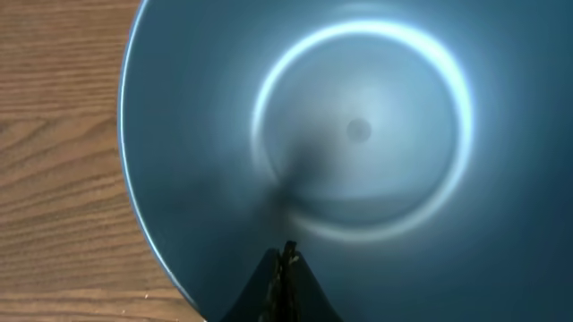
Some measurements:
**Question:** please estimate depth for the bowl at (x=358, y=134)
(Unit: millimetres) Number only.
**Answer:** 149

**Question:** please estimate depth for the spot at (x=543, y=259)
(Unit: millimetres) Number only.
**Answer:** 109

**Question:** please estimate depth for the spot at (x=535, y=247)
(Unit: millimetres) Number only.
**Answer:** 113

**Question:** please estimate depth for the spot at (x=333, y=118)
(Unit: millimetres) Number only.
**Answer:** 148

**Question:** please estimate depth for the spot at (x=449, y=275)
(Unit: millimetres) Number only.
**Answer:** 124

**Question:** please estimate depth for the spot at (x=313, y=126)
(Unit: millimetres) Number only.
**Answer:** 148

